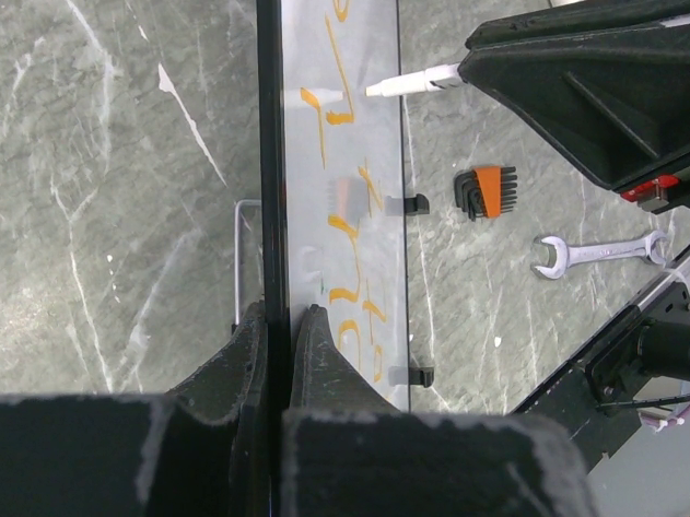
For this image, is point (184, 247) less than 0.4 meters away from the camera? True or false? true
For this image, is point (74, 68) less than 0.5 meters away from the camera? True or false? true
For this image, is point (541, 120) less than 0.13 meters away from the camera? True or false? false
